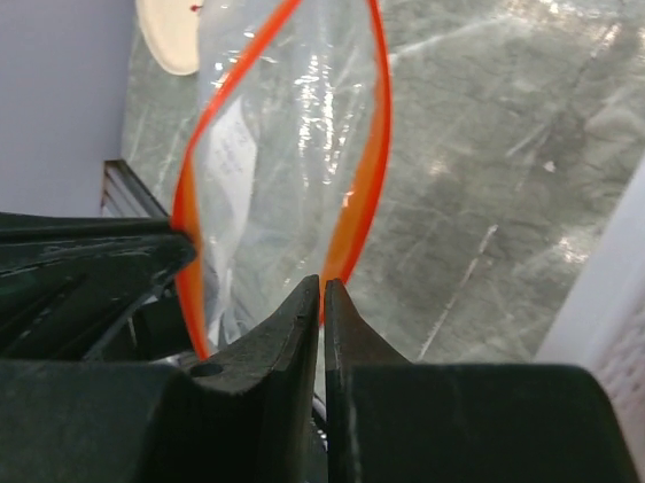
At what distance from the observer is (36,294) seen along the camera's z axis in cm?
14.0

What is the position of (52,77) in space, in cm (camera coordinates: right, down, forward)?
(-32.7, -19.9, 54.7)

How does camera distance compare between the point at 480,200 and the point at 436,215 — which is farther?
the point at 436,215

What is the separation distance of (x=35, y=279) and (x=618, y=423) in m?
0.150

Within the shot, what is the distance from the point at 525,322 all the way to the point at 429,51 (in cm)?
16.4

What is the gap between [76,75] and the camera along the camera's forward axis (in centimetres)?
56.2

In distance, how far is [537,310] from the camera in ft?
0.773

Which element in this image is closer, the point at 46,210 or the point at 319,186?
the point at 319,186

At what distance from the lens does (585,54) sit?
0.657ft

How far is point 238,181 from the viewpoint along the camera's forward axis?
15.6 centimetres

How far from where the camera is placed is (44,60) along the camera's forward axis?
0.532m

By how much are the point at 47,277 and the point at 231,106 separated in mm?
76

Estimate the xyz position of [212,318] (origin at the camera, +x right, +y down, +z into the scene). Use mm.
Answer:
(-42, 30, 177)

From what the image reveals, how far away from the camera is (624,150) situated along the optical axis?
19.6cm

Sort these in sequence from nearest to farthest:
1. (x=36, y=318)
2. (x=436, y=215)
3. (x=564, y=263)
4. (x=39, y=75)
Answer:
(x=36, y=318)
(x=564, y=263)
(x=436, y=215)
(x=39, y=75)

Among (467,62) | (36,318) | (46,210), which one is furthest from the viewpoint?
(46,210)

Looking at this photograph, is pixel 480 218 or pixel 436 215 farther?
pixel 436 215

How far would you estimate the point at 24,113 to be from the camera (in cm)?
55.2

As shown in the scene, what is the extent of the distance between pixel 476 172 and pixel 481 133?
0.021 meters

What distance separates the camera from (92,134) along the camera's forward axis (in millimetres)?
617

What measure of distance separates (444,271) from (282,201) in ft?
0.486

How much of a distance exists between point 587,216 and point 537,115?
5.5 centimetres

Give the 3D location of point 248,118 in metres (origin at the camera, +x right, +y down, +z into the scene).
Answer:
(-0.024, -0.040, 0.148)
